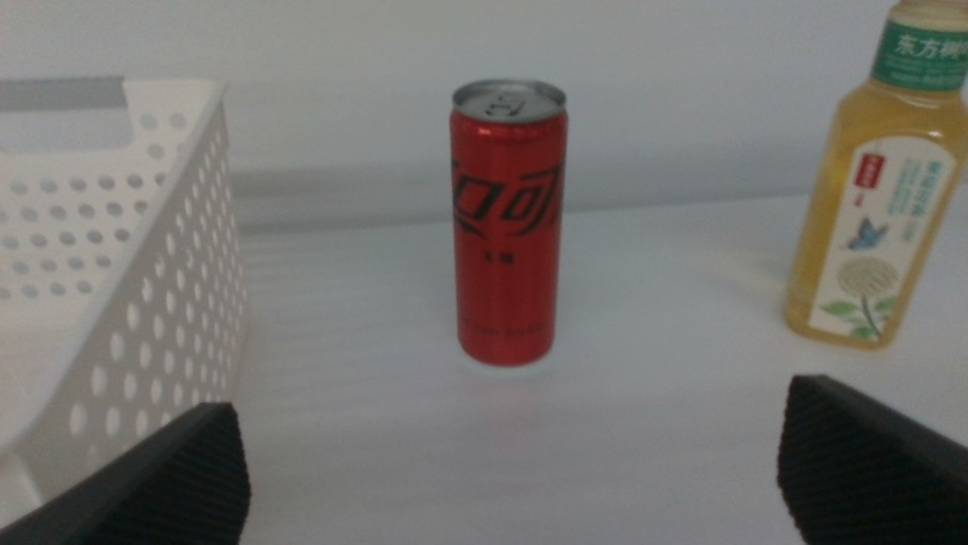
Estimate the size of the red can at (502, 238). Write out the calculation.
Real size ≈ 14.8 cm
Opposite edges: (496, 365), (510, 80)
Apparent size = √((510 − 496)² + (365 − 80)²) = 285 px
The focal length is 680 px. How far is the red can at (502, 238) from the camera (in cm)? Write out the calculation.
Distance = focal length × real size / apparent size = 680 × 14.8 / 285 = 35.3 cm
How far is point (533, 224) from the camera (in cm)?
32.5
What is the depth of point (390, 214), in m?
0.562
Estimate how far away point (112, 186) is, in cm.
37.1
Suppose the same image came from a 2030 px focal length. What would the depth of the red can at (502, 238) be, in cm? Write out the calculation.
Distance = focal length × real size / apparent size = 2030 × 14.8 / 285 = 105.4 cm
